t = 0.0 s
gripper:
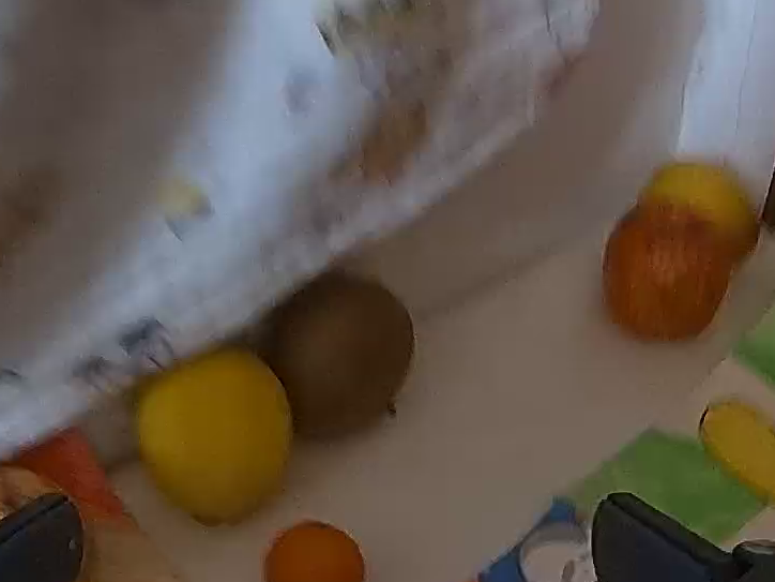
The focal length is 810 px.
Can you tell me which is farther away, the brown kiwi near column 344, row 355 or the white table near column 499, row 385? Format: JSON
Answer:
{"estimate": "white table"}
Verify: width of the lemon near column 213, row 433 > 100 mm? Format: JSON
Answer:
{"estimate": false}
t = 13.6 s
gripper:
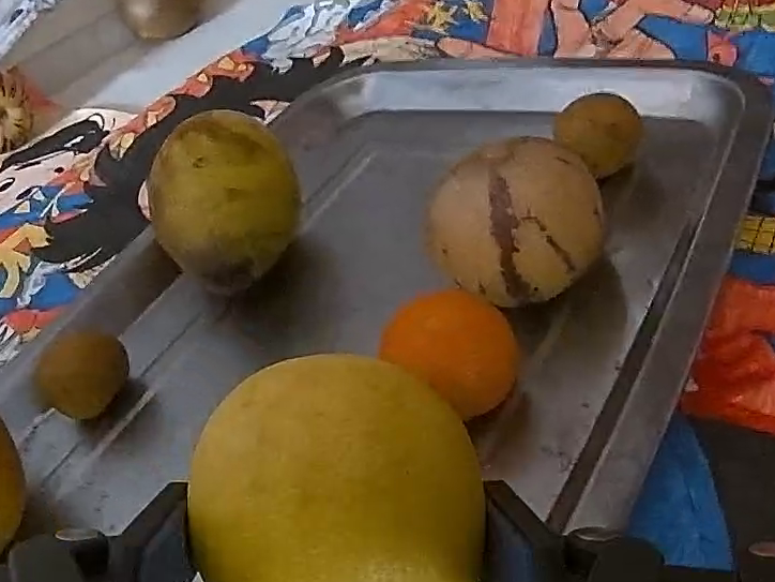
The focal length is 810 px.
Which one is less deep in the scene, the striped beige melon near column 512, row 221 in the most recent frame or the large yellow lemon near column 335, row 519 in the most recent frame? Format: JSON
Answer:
{"estimate": "large yellow lemon"}
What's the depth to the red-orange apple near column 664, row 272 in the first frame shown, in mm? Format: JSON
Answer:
{"estimate_mm": 337}
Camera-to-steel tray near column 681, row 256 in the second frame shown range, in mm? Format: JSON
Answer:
{"estimate_mm": 205}
